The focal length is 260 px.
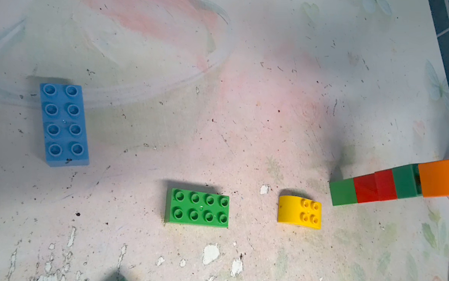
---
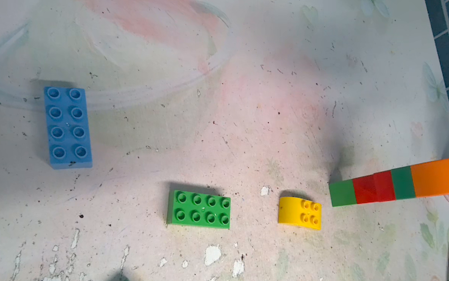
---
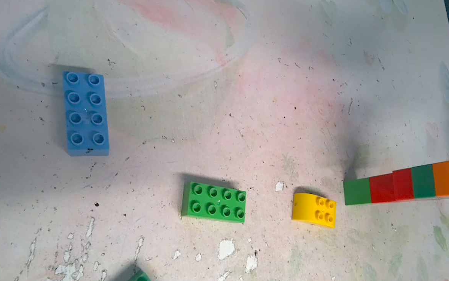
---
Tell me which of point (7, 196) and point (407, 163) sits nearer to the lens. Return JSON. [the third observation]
{"answer": "point (7, 196)"}
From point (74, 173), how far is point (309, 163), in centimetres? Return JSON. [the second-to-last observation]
{"answer_cm": 28.8}
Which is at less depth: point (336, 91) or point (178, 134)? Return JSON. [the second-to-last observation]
{"answer": "point (178, 134)"}
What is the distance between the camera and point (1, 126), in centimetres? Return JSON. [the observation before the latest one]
{"answer_cm": 21.5}
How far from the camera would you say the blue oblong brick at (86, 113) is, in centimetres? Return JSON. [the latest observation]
{"answer_cm": 21.8}
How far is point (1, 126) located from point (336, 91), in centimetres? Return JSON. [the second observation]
{"answer_cm": 42.6}
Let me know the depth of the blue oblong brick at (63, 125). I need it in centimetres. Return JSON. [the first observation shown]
{"answer_cm": 21.8}
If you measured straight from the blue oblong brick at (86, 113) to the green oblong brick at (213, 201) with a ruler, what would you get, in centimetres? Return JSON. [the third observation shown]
{"answer_cm": 13.4}
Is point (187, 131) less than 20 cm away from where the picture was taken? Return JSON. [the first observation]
{"answer": false}
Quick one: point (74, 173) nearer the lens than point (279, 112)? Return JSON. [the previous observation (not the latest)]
{"answer": true}
